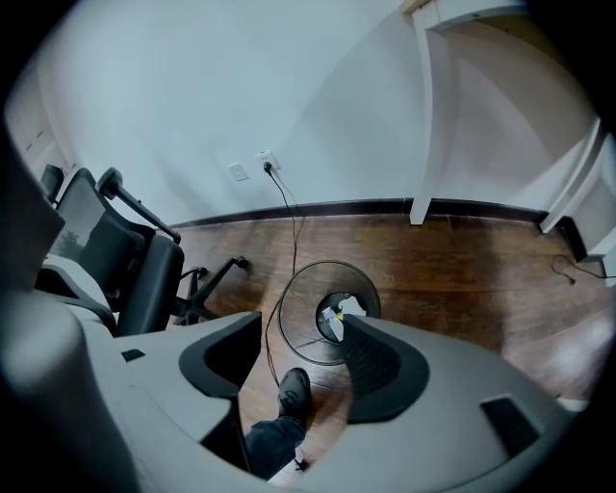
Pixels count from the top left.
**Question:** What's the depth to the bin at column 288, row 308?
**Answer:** 590 mm

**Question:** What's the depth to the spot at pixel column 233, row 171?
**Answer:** 639 mm

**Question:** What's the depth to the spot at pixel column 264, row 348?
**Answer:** 530 mm

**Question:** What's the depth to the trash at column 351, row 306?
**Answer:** 443 mm

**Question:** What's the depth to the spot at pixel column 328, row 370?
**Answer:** 415 mm

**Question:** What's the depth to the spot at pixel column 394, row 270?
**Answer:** 507 mm

